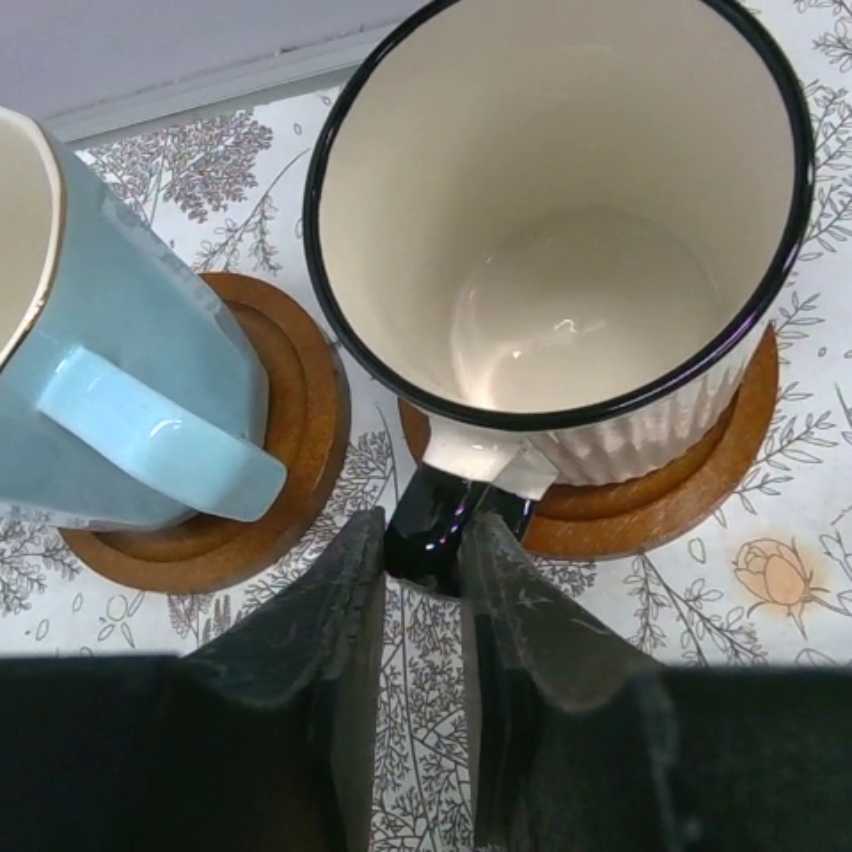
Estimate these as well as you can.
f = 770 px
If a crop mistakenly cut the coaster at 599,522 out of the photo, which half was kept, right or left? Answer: left
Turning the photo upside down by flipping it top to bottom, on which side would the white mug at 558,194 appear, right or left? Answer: right
